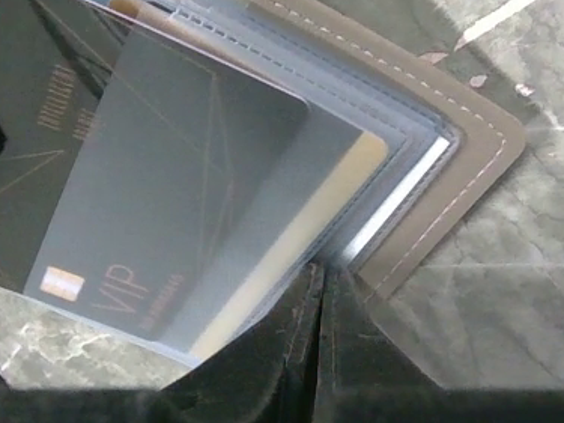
<question>Estimate the camera's range to the spot at 321,211. Answer in inches.</question>
<answer>5.4</answer>
<question>Estimate how far the spot at 325,103 lies from the dark grey credit card at 106,185 in the physical scene. Answer in inches.</question>
<answer>1.8</answer>
<question>The spot at 364,362 is how far from the camera? Answer in inches.</question>
<answer>3.4</answer>
<question>Find out if the dark grey credit card at 106,185 is farther than 7 inches from the camera</question>
<answer>No.</answer>
<question>Out of the spot at 134,280 and the spot at 173,137, which is closer in?</question>
<answer>spot at 173,137</answer>
<question>Who is nearer to the camera, the spot at 229,205 or the spot at 160,54?</question>
<answer>spot at 160,54</answer>
<question>Is the separation between the spot at 325,103 and the camera under 8.4 inches?</question>
<answer>Yes.</answer>
